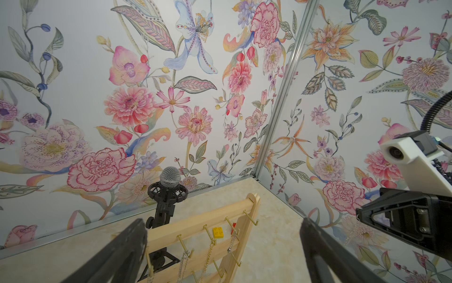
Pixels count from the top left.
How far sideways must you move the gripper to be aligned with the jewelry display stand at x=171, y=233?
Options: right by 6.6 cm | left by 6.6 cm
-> left by 6.6 cm
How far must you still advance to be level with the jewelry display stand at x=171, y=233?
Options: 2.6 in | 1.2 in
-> 2.6 in
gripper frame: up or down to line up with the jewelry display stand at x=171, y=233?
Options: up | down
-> down
